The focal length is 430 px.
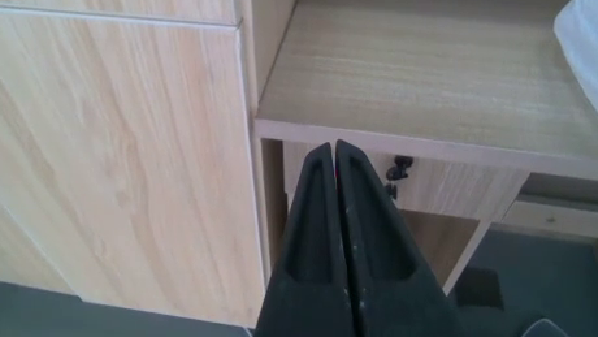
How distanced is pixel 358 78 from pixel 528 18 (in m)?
0.280

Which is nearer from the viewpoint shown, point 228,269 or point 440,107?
point 440,107

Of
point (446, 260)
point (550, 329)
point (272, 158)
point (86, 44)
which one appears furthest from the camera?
point (550, 329)

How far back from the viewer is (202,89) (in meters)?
0.465

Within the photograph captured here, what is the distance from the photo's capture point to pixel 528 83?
0.529 metres

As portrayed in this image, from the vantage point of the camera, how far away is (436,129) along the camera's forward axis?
48.1 cm

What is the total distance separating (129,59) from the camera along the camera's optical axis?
1.471 ft

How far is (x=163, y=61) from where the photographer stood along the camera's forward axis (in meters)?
0.446

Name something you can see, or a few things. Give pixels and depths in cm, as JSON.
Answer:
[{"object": "cabinet", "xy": [109, 129], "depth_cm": 51.7}, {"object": "counter", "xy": [421, 70], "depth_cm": 54.0}]

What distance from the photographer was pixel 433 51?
0.564 m

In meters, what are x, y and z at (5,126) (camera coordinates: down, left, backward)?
(-0.053, 0.373, -0.529)

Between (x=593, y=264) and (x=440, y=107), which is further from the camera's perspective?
(x=593, y=264)

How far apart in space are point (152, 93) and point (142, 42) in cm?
6.1

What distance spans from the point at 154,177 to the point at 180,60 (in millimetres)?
191

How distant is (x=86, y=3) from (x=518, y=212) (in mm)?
548

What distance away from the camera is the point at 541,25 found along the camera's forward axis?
0.600 metres

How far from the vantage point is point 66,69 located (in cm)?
46.2

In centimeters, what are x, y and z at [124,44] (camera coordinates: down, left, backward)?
(-12.8, 18.2, -43.7)
